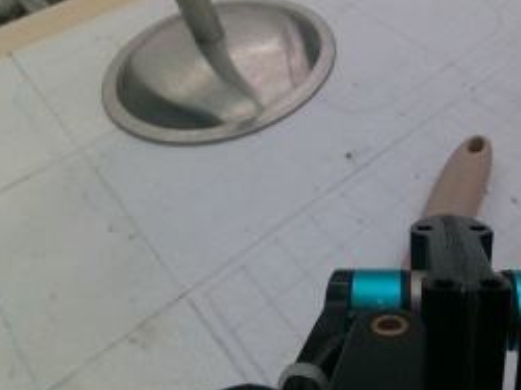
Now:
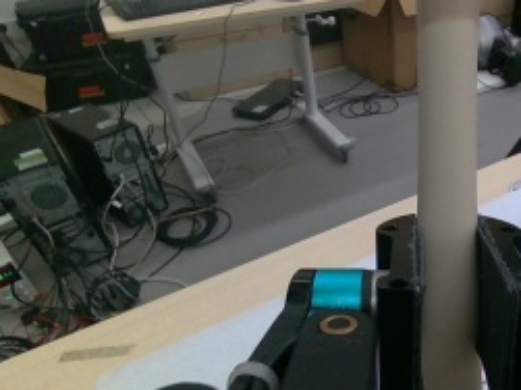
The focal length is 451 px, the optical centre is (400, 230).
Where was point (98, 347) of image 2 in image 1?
out of view
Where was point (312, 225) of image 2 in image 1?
hidden
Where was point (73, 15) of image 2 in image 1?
out of view
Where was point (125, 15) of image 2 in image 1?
out of view
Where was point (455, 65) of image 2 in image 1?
out of view
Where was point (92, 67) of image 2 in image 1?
out of view
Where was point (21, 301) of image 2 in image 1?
out of view
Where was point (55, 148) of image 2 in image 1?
out of view
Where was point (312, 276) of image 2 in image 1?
on the gripper
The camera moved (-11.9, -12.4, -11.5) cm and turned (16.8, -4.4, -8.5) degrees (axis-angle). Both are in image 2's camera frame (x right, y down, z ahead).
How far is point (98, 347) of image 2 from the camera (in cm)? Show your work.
Same point in image 1: out of view, so can't triangulate
Depth by eye ≈ 42.7 cm
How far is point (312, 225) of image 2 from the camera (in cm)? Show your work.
Same point in image 1: hidden, so can't triangulate
Depth by eye ≈ 158.0 cm
